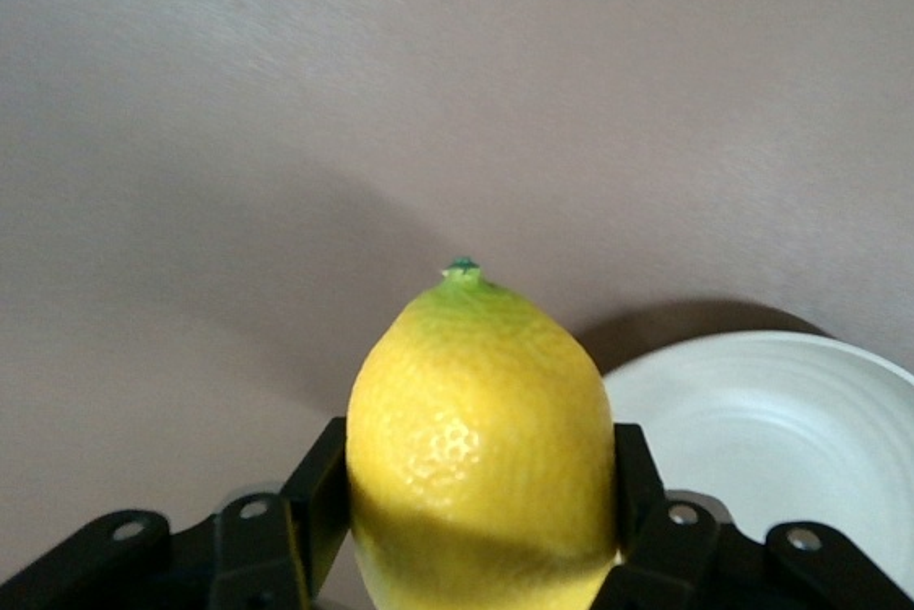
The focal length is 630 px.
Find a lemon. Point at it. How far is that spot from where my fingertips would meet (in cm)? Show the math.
Where the fingertips would meet: at (485, 468), depth ≈ 16.4 cm
Lemon: at (482, 430), depth ≈ 11.6 cm
Forward = object depth − fingertip depth = 11.6 − 16.4 = -4.8 cm
Right of the fingertips ≈ 0.2 cm
Down from the fingertips ≈ -2.5 cm
Distance = √(forward² + right² + down²) = √((-4.8)² + 0.2² + (-2.5)²) = 5.4 cm
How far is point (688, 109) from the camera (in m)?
0.224
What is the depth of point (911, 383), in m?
0.217
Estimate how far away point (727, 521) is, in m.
0.114
